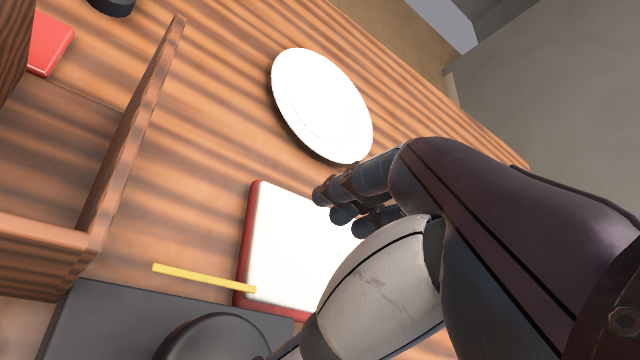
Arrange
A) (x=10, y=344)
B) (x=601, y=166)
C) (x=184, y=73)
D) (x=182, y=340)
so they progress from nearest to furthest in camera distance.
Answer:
(x=182, y=340) → (x=10, y=344) → (x=184, y=73) → (x=601, y=166)

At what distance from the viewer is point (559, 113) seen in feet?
7.326

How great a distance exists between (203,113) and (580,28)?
110.46 inches

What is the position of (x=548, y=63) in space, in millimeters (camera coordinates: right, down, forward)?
(1529, -779, 2414)

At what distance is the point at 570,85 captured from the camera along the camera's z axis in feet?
7.356

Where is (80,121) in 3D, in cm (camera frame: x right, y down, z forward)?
(-19.1, -4.7, 28.7)

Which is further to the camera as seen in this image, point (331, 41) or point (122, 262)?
point (331, 41)

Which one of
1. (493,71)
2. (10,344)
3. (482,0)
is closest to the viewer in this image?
(10,344)

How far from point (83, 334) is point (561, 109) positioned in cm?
265.3

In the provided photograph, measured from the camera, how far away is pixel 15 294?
0.707 ft

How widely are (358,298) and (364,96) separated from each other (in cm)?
54.9

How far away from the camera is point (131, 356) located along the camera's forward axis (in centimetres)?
21.3

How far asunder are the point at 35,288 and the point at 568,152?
8.218 feet

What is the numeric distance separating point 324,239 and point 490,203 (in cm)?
31.5

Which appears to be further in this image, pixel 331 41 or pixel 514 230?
pixel 331 41

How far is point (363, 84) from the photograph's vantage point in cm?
61.2

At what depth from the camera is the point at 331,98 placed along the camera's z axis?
52.5 cm

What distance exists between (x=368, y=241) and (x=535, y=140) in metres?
2.605

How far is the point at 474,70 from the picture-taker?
2.905 meters

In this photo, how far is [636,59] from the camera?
2002 mm

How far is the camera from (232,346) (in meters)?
0.204

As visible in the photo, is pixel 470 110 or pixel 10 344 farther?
pixel 470 110

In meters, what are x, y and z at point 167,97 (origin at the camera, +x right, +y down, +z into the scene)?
(-0.149, -0.081, 0.354)
